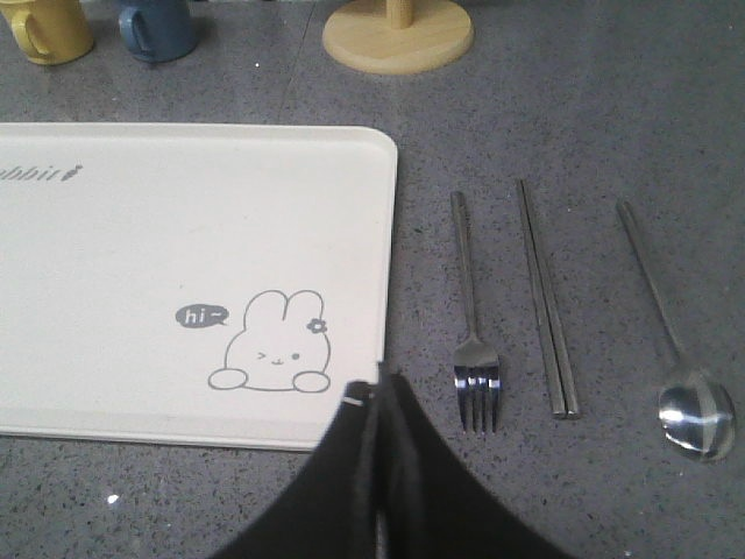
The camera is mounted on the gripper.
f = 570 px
(1) What is the distance between the camera and the white plate seen at (194, 268)?
Solution: 14.7 in.
(2) In image terms, is the white plate seen at (194, 268) left of the end effector?
Solution: Yes.
(3) Distance from the jaw tips to the spoon seen at (696, 410) along the approach axis?
Solution: 5.9 in.
(4) Sideways distance, fingertips to the fork seen at (474, 358)?
Solution: Right: 2.1 in.
(5) What is the remaining forward travel for the fingers to reach the fork seen at (474, 358)?
Solution: 7.1 in.
(6) My fingers vs the spoon seen at (696, 410): how far apart, left to right?
Solution: Right: 6.3 in.
